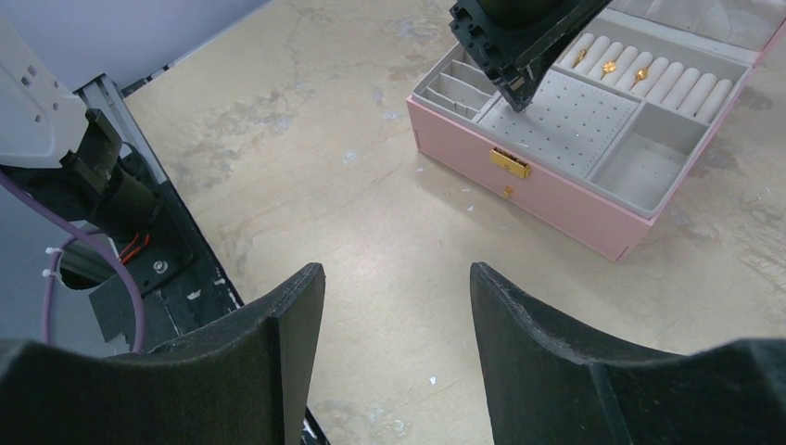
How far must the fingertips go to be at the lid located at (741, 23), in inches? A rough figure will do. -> Around 15 in.
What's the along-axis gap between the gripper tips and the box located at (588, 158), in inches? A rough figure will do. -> Around 6 in.
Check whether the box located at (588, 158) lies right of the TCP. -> Yes.
